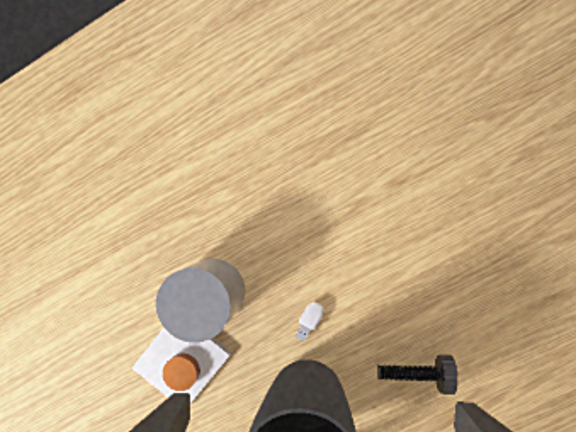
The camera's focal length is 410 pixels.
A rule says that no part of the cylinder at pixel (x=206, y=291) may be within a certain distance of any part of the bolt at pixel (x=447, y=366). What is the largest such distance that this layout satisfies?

Approx. 4.6 in

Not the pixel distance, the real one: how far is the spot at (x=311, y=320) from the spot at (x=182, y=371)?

Approx. 4.3 in

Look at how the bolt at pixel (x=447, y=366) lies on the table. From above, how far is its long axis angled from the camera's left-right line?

Approx. 0 deg

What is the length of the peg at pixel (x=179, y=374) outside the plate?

Approx. 0.4 in

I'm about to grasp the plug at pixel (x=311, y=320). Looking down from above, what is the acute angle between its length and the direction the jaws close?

Approx. 63 deg

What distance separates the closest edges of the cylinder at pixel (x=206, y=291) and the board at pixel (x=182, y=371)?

Approx. 0.2 in

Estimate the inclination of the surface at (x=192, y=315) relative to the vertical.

Approx. 90 deg

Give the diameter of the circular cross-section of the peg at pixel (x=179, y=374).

Approx. 1.1 in

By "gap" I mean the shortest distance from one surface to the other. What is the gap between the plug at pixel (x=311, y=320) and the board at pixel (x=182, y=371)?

Approx. 2.2 in

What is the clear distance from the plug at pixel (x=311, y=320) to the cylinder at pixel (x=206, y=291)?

Approx. 1.9 in

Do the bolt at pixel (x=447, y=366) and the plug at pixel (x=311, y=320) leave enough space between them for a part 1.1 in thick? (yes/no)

Yes

